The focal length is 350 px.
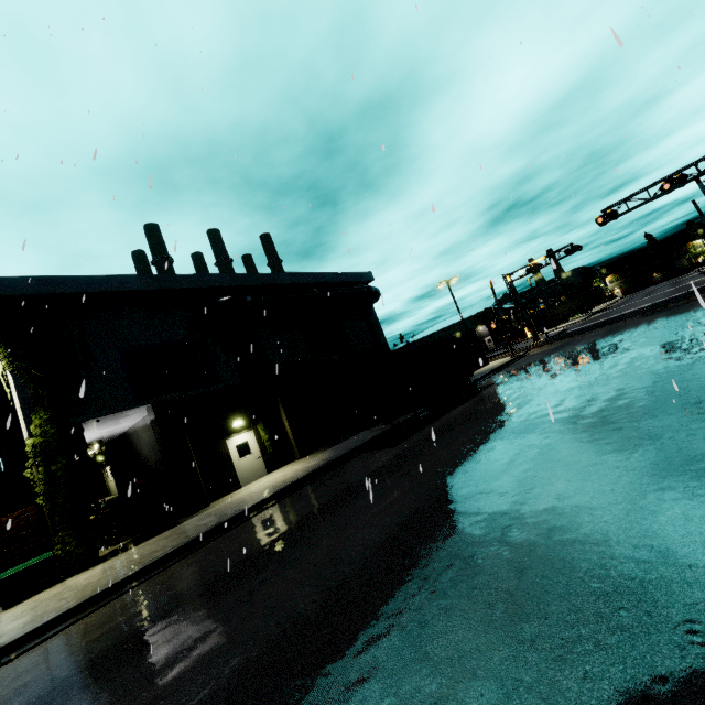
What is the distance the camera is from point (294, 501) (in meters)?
11.6

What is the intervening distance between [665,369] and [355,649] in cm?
1183

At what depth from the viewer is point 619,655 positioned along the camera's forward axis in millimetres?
2850

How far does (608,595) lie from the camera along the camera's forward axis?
3.46 meters

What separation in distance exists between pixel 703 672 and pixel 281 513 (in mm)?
9859

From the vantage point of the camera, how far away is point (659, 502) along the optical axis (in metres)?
4.56

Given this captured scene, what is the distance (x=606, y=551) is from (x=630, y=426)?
443 centimetres

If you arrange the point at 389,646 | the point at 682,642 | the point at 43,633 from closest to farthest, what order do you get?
the point at 682,642 < the point at 389,646 < the point at 43,633

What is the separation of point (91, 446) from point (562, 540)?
85.8 ft

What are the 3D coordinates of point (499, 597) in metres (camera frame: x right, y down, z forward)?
(1.66, 2.76, 3.97)

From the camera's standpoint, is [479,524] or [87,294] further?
[87,294]

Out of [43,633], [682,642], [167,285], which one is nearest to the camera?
[682,642]

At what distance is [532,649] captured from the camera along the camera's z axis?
10.5 feet

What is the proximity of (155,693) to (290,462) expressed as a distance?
14508 mm

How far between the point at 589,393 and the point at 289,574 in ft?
33.5

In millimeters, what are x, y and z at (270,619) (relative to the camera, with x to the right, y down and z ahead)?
(-1227, 3993, 5270)

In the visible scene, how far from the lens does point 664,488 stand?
4.82 meters

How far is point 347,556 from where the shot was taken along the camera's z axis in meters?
6.34

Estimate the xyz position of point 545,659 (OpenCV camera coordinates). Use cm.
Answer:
(168, 266, 305)

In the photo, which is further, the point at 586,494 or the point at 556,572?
the point at 586,494

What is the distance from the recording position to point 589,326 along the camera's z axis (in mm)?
35000

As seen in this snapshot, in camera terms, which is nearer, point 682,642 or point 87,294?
point 682,642

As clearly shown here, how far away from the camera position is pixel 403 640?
388 cm
